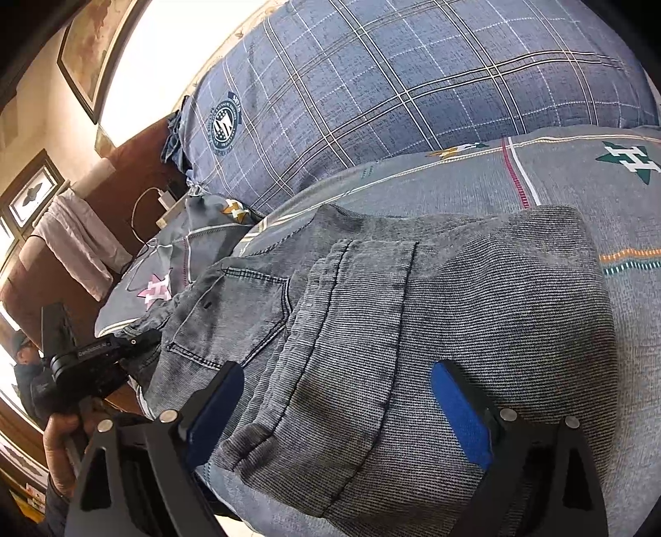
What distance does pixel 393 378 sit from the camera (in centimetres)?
11.4

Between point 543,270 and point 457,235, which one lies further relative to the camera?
point 457,235

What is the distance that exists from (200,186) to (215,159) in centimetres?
11.8

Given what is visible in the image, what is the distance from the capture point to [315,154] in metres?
0.436

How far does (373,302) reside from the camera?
14.2 centimetres

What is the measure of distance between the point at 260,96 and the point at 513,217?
1.768ft

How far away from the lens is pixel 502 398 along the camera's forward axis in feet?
0.263

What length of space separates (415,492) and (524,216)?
0.147 meters

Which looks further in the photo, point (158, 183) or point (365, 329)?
point (158, 183)

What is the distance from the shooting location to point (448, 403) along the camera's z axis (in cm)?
8.4

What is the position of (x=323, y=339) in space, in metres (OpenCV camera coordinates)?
(-0.006, 0.030, 0.149)

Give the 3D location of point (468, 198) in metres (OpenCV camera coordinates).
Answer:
(0.116, -0.079, 0.185)

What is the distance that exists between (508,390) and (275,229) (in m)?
0.416

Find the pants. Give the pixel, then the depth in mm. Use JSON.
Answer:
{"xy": [414, 314], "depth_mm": 125}

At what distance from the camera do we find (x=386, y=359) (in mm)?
121

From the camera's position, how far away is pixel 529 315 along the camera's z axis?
86 millimetres

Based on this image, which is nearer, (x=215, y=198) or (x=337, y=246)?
(x=337, y=246)

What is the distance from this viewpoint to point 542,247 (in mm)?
94
